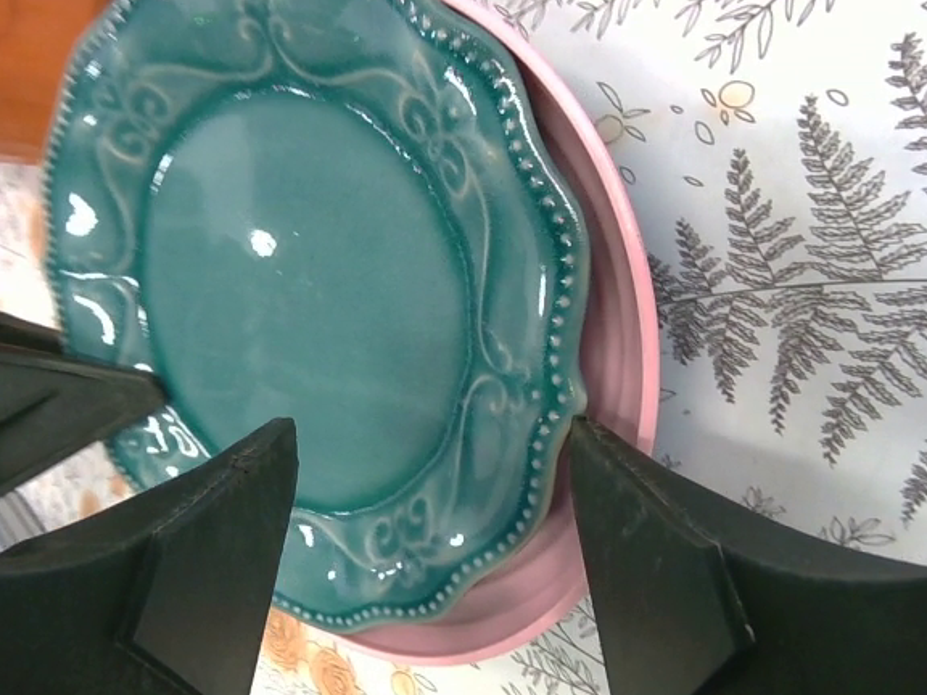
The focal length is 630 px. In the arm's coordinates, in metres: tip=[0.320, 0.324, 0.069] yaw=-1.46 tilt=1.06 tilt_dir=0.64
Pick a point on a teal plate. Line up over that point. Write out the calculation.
Teal plate: pixel (314, 217)
Going straight down, the gripper lands at: (469, 428)
Gap right in the image: about -0.048 m
Gap up in the image: about 0.057 m
Image right, in the arm's axes = (cos(yaw), sin(yaw)) = (cos(-1.46), sin(-1.46)) = (0.111, -0.994)
Image up, in the arm's axes = (-sin(yaw), cos(yaw)) = (0.994, 0.111)
Move = gap right * image right + gap up * image up = -0.048 * (0.111, -0.994) + 0.057 * (0.994, 0.111) = (0.051, 0.054) m
New position = tip + move = (0.320, 0.324) + (0.051, 0.054) = (0.371, 0.378) m
Length of the move = sqrt(0.051^2 + 0.054^2) = 0.074 m
Lined up already (within 0.02 m)? 0.074 >= 0.02, so no
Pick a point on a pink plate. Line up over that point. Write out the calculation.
Pink plate: pixel (519, 602)
Going straight down, the gripper lands at: (469, 428)
Gap right in the image: about 0.005 m
Gap up in the image: about -0.048 m
Image right, in the arm's axes = (cos(yaw), sin(yaw)) = (cos(-1.46), sin(-1.46)) = (0.111, -0.994)
Image up, in the arm's axes = (-sin(yaw), cos(yaw)) = (0.994, 0.111)
Move = gap right * image right + gap up * image up = 0.005 * (0.111, -0.994) + (-0.048) * (0.994, 0.111) = (-0.047, -0.010) m
New position = tip + move = (0.320, 0.324) + (-0.047, -0.010) = (0.273, 0.314) m
Length of the move = sqrt((-0.047)^2 + (-0.010)^2) = 0.048 m
Lined up already (within 0.02 m)? 0.048 >= 0.02, so no
